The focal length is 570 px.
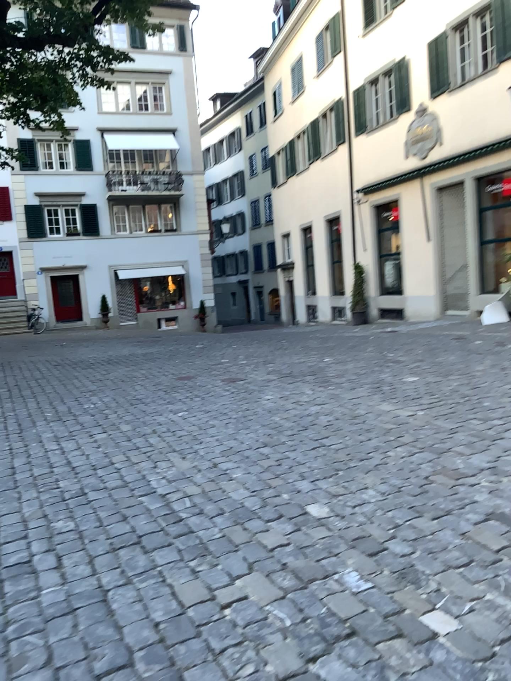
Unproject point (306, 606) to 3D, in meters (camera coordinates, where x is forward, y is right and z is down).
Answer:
(2.19, 0.20, 1.06)

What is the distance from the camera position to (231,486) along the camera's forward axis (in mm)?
3457

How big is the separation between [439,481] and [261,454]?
49.4 inches

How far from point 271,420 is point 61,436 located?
70.0 inches

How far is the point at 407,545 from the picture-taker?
2.61 meters

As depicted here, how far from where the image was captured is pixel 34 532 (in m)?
3.00

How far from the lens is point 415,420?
4.66 metres

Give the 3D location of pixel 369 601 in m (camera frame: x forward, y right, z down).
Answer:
(2.19, 0.45, 1.04)

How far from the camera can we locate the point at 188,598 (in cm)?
229

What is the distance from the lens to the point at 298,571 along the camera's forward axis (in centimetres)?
244

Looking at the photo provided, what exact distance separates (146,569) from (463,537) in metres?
1.47

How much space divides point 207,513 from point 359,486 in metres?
0.91

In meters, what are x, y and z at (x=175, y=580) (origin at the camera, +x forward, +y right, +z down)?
(2.44, -0.34, 1.06)

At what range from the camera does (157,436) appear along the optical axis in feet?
15.2

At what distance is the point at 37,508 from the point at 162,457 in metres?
0.99

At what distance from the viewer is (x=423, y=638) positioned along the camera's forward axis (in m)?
1.96

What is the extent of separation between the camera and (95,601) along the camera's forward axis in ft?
7.61
